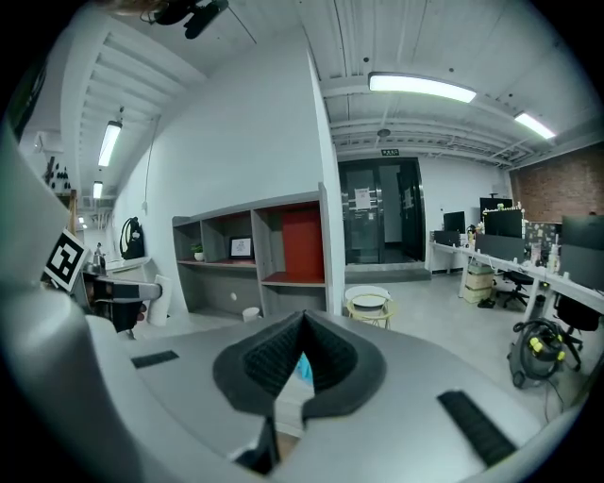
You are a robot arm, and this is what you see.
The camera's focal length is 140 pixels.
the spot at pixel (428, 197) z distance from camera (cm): 253.9
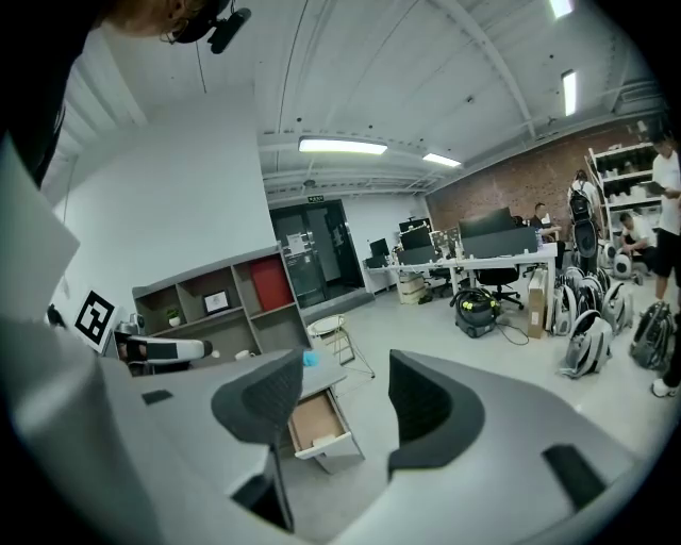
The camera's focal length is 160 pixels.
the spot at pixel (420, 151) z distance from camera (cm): 259.3
